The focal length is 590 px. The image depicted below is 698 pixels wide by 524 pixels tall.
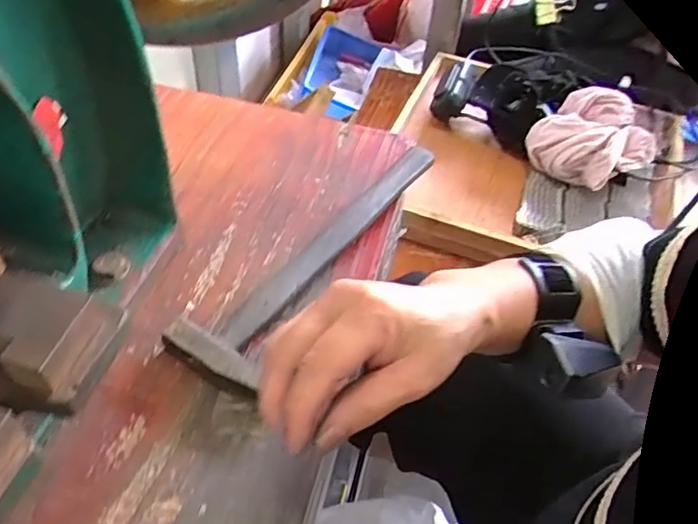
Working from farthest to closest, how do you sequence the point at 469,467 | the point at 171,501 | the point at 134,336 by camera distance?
the point at 469,467, the point at 134,336, the point at 171,501

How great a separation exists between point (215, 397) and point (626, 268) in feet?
0.897

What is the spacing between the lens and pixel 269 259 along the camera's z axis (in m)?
0.439

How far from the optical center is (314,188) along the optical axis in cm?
49.8

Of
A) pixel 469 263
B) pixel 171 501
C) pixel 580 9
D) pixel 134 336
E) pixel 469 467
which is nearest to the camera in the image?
pixel 171 501

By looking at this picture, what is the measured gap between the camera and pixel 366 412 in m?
0.276

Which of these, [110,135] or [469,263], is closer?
[110,135]

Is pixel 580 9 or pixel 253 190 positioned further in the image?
pixel 580 9

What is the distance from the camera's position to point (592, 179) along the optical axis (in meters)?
0.754

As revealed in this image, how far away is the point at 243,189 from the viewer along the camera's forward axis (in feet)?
1.598

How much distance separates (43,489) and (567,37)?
3.762 feet

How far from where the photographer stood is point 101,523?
304 mm

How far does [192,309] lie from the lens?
402 mm

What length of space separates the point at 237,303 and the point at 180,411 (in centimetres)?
8.4

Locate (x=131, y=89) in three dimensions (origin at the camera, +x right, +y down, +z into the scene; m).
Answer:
(-0.134, -0.106, 0.362)

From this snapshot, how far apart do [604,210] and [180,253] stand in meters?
0.580

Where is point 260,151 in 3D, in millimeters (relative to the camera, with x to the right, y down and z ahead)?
(-78, -98, 519)

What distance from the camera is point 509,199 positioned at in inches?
31.03

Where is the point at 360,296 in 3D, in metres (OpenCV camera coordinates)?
(0.005, 0.016, 0.270)

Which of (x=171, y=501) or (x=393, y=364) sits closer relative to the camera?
(x=393, y=364)

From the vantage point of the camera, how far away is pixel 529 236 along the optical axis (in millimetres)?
722

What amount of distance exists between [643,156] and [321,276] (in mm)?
552

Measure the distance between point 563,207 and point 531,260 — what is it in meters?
0.432
